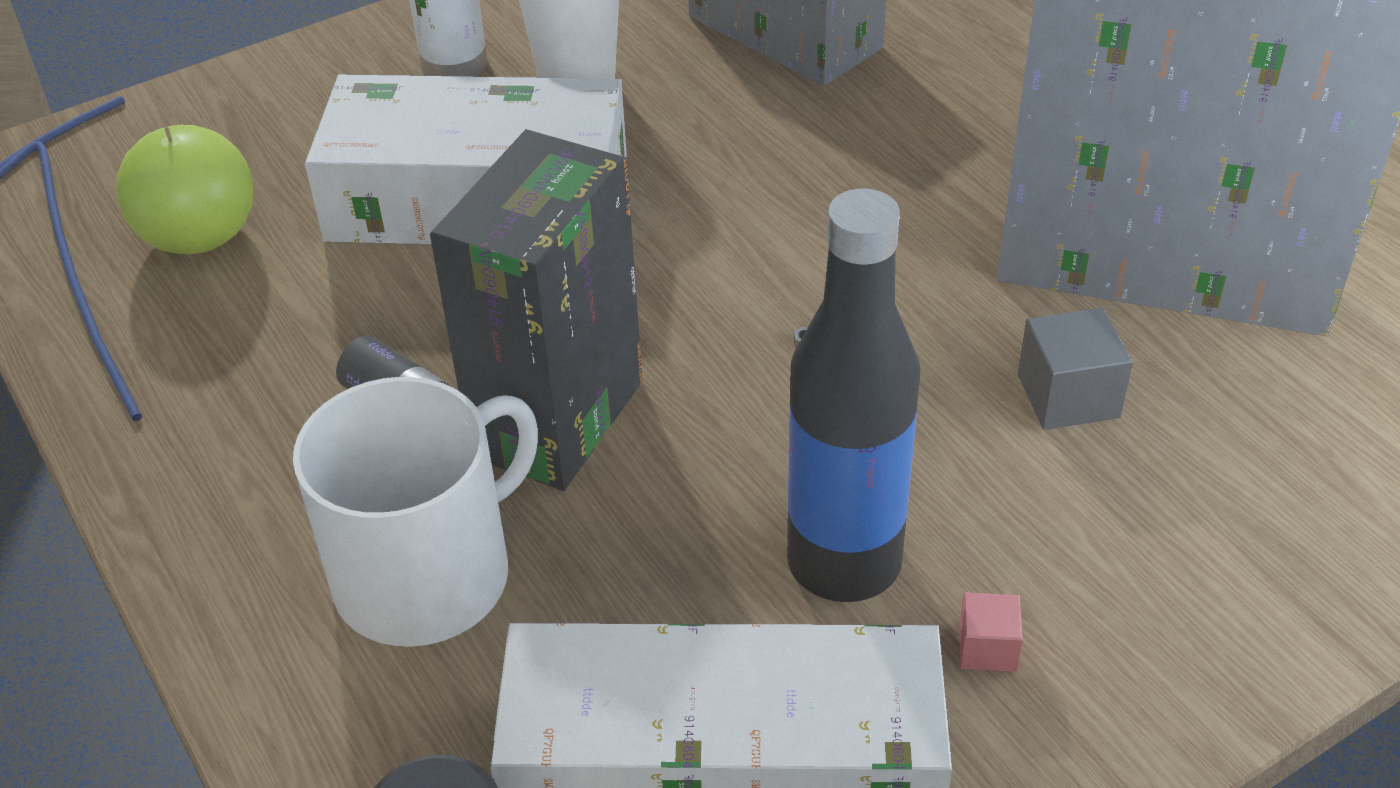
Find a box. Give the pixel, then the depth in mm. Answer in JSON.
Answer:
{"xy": [437, 144], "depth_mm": 1024}

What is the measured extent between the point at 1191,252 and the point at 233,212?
57.5 cm

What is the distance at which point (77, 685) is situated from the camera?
1.684m

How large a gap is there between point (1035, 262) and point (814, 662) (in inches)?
13.95

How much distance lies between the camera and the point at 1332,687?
805 mm

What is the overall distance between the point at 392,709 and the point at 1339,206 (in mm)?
570

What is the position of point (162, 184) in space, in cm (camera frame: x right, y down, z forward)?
(-32.3, -12.6, 100.0)

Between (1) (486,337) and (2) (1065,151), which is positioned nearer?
(1) (486,337)

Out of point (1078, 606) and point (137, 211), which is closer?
point (1078, 606)

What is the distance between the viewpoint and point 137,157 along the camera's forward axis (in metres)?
1.011

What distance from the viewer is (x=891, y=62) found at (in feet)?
3.882

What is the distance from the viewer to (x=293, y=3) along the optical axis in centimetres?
256.9

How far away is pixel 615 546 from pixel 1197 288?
0.378 metres

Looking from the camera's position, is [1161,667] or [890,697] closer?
[890,697]

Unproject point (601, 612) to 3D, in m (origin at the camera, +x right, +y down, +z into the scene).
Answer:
(-0.050, 0.111, 0.848)

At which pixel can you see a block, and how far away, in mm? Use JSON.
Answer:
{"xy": [1074, 368], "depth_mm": 899}

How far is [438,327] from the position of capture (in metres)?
1.001

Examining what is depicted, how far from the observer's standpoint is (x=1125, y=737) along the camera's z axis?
788 millimetres

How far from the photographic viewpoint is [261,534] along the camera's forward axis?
2.921 ft
